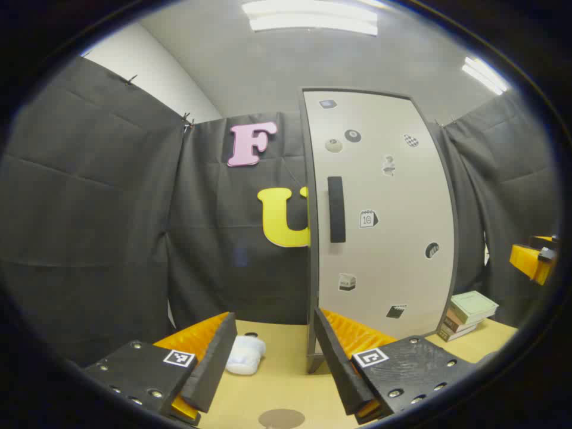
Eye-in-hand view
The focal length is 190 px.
(1) I want to know how far the point at (289, 304) is from the camera. A rough figure will do.
Solution: approximately 82cm
(2) How far apart are the point at (179, 182) and the point at (137, 225) in real space, point to point? A rough figure will do.
Solution: approximately 39cm
(3) Depth ordering question: the point at (358, 215) in front of the point at (267, 84) relative to the camera?
Solution: yes
(4) Depth-wise, which is further back, the point at (137, 225) or the point at (179, 182)?
Solution: the point at (179, 182)
(5) Compared with the point at (420, 205), is the point at (251, 152) closer to the camera?
Solution: no
